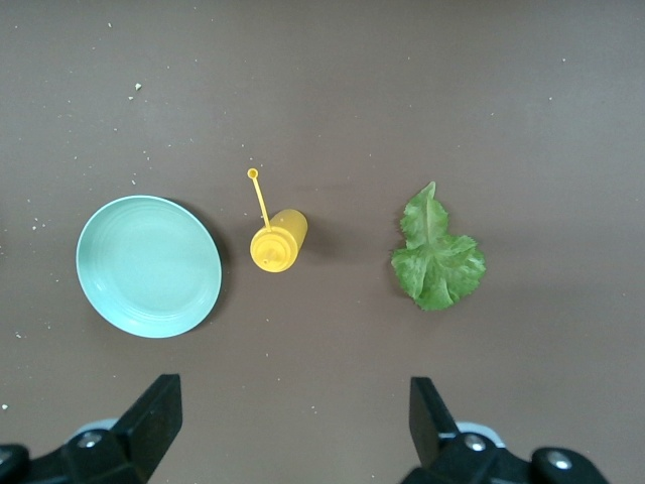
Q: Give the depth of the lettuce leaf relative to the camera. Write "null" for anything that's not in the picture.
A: 20.4 in
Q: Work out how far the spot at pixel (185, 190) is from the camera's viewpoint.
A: 20.6 in
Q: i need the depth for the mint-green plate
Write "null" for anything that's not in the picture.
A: 21.3 in
